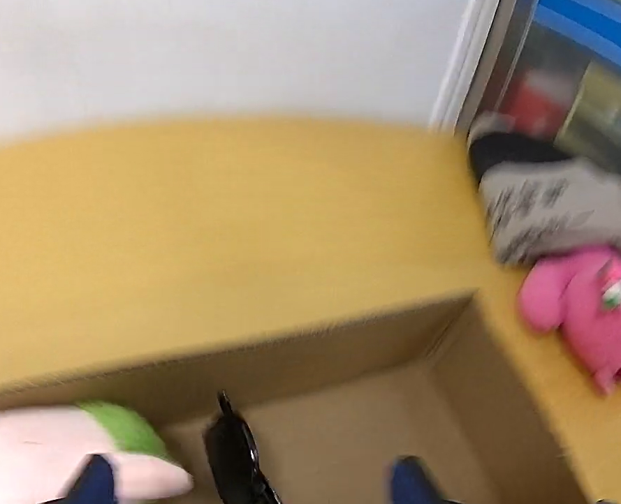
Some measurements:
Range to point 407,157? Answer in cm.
It's roughly 72.1 centimetres from the lens.
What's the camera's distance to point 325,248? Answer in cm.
About 45.9 centimetres from the camera.
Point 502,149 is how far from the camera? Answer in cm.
70.0 centimetres or so.
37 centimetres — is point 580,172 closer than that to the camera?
Nope.
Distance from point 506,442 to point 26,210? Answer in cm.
~51.6 centimetres
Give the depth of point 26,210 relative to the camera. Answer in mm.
Roughly 408 millimetres from the viewpoint.
